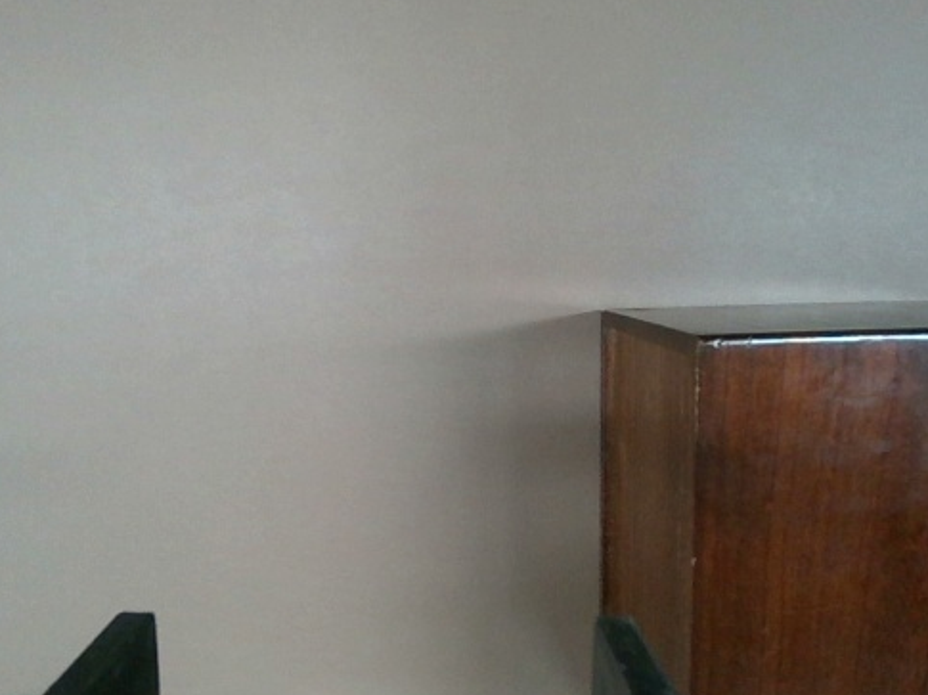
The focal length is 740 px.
The Euclidean distance from the gripper fingertips to the box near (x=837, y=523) is 0.299 metres.
